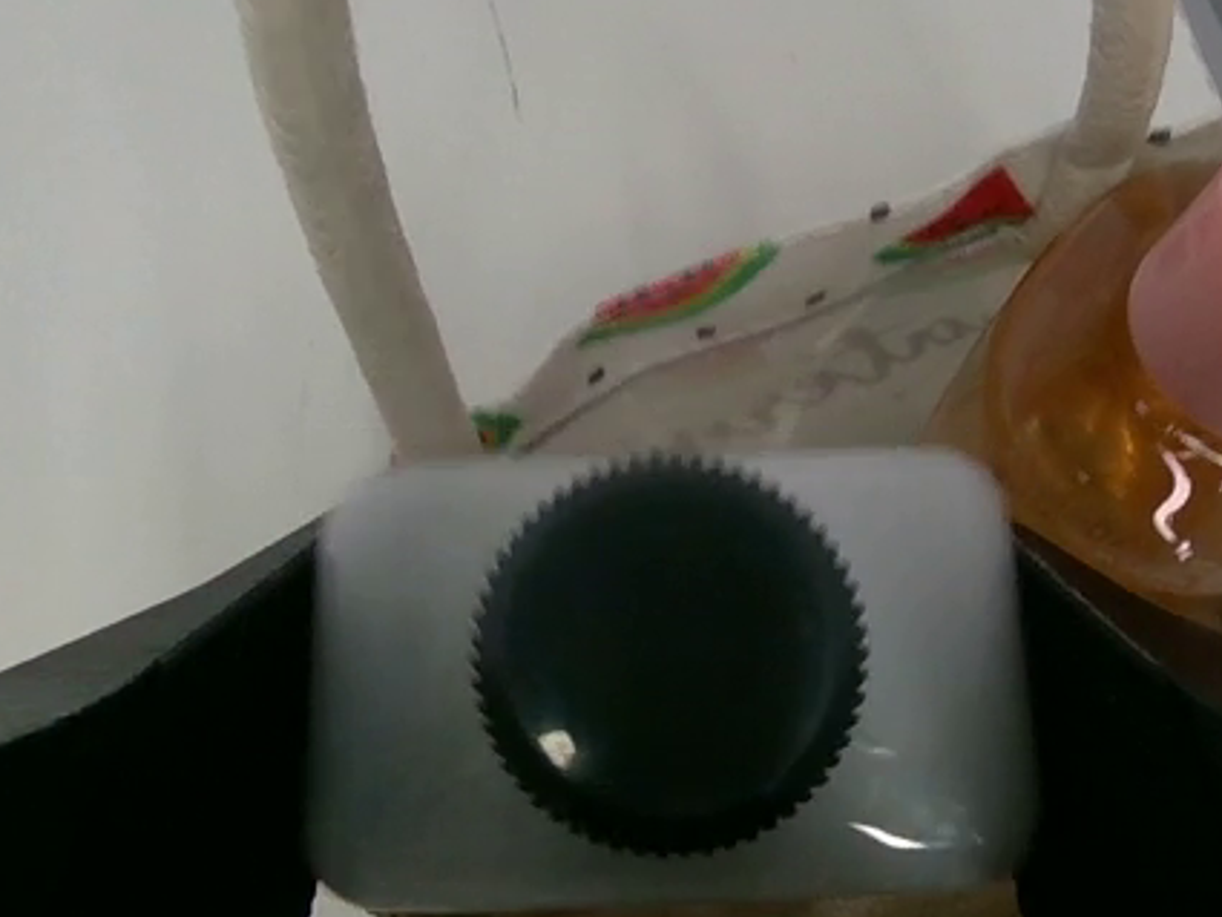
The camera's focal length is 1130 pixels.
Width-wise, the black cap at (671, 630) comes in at 3.5 cm.
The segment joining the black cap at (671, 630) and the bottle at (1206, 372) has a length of 6.1 cm.
